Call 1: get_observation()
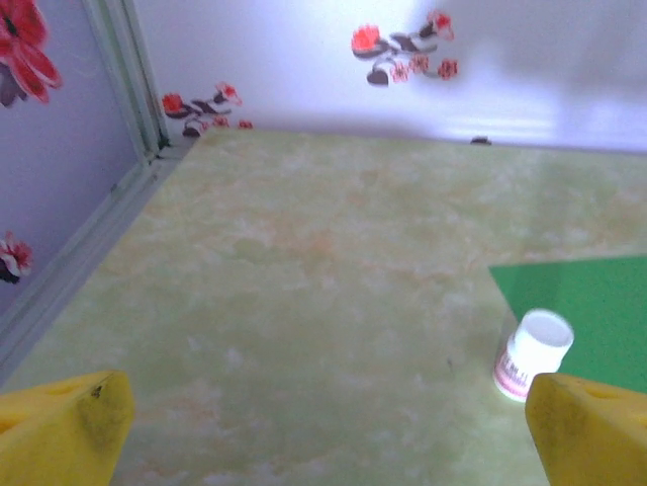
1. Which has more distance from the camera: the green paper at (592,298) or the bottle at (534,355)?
the green paper
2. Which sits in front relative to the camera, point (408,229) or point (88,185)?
point (408,229)
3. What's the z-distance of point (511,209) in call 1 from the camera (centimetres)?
36.8 centimetres
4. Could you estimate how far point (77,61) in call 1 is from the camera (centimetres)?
38.1 centimetres
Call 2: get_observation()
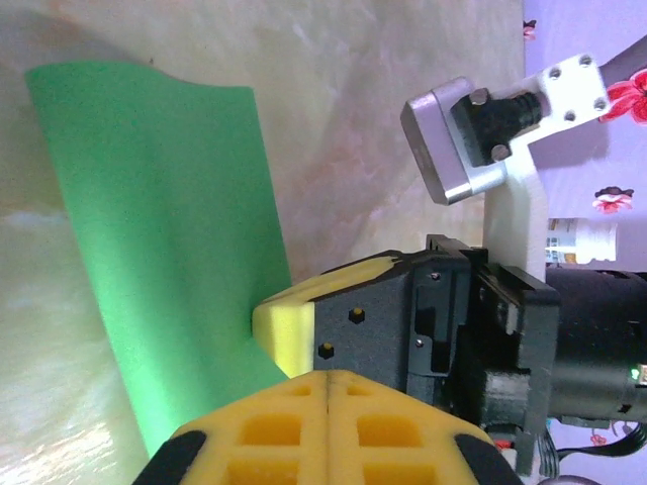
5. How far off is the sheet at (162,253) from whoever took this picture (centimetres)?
13.2 centimetres
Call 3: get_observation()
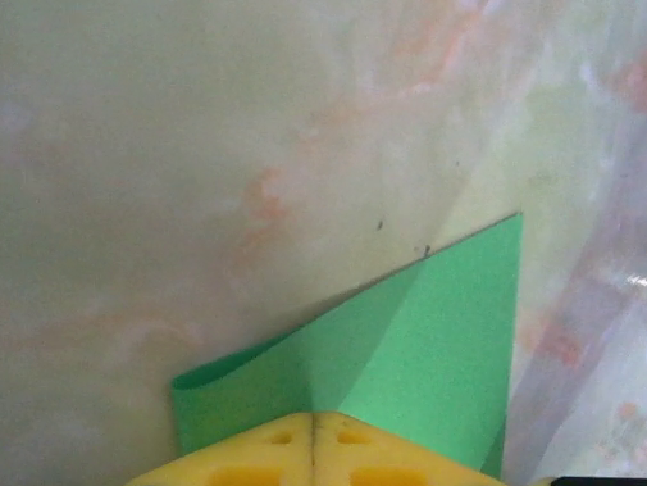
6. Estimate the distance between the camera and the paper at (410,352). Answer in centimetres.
11.1 centimetres
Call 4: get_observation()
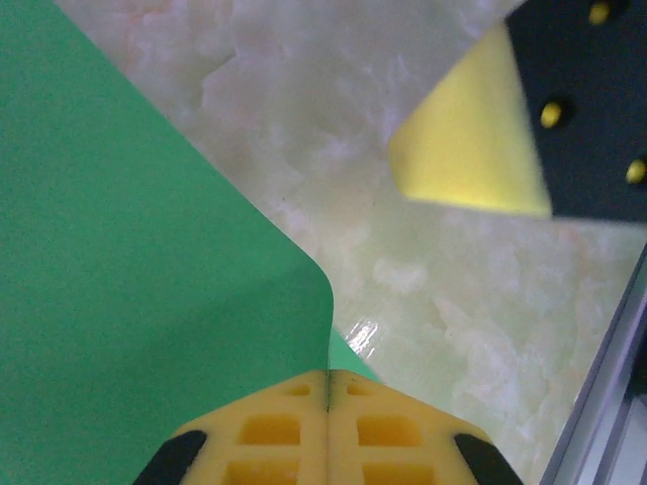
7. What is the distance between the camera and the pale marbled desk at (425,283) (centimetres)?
16.7 centimetres
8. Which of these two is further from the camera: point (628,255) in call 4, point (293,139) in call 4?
point (628,255) in call 4
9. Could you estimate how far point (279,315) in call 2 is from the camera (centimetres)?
14.9 centimetres
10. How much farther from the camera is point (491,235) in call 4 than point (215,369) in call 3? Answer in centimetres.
11.2 centimetres
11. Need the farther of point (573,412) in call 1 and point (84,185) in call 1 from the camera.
point (84,185) in call 1
